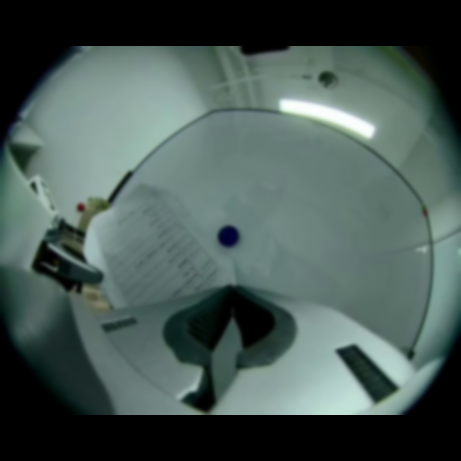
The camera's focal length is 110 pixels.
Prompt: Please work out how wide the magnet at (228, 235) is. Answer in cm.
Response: 3.2 centimetres

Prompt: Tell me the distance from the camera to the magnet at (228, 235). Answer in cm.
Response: 16.0 centimetres

